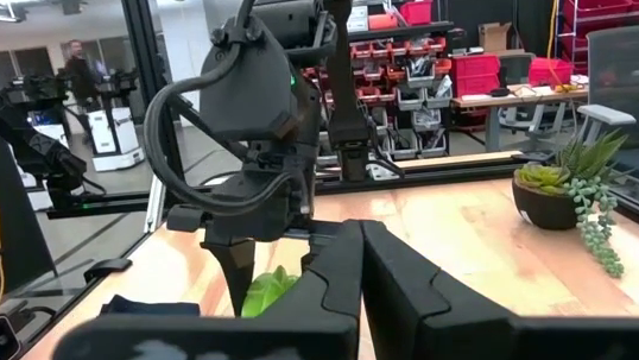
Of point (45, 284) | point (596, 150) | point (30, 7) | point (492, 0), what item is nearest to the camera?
point (596, 150)

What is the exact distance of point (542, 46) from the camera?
12.344 ft

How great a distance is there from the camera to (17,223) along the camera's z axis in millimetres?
2250

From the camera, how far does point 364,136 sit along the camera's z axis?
70.4 cm

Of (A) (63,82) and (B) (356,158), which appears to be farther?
(A) (63,82)

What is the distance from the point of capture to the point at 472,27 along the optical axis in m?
3.836

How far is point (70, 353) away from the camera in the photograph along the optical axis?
3.5 cm

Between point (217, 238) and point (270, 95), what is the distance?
0.143 m

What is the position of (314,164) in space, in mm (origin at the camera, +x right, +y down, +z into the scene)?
(-5, -13, 329)

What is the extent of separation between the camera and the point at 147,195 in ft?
2.613

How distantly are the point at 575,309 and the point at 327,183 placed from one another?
18.51 inches

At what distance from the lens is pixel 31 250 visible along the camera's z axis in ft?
7.612

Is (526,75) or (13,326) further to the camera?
(526,75)

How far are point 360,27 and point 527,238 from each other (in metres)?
1.990

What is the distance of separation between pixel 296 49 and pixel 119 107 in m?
3.868

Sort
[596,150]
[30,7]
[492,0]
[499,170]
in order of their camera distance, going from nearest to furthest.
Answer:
[596,150], [499,170], [492,0], [30,7]

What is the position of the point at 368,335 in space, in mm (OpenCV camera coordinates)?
(46, 146, 364)

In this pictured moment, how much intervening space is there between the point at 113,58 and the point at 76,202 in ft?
13.885

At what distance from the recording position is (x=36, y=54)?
4254 millimetres

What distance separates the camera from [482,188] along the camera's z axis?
2.226ft

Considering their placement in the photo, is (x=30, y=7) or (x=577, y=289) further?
(x=30, y=7)

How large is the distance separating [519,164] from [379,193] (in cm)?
28.1

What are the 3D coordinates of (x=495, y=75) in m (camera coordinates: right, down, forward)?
(1.076, -0.638, 2.309)
